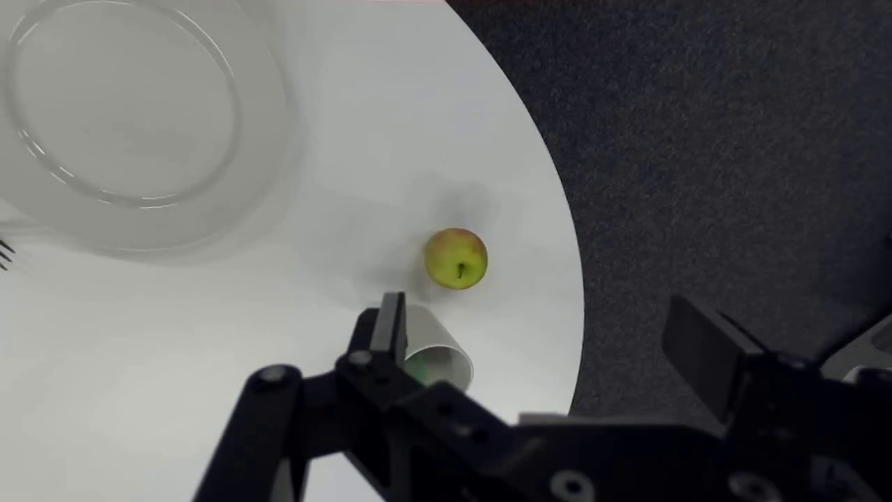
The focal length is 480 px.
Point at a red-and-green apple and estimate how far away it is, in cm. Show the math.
Pixel: (456, 259)
Edge pixels: (423, 259), (488, 259)
Size in the image = 488 − 423 = 65 px
True size ≈ 7.1 cm
Distance = focal length × true size / size in the image = 480 × 7.1 / 65 = 52.4 cm
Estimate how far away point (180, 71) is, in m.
0.414
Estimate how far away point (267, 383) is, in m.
0.105
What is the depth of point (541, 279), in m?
0.612
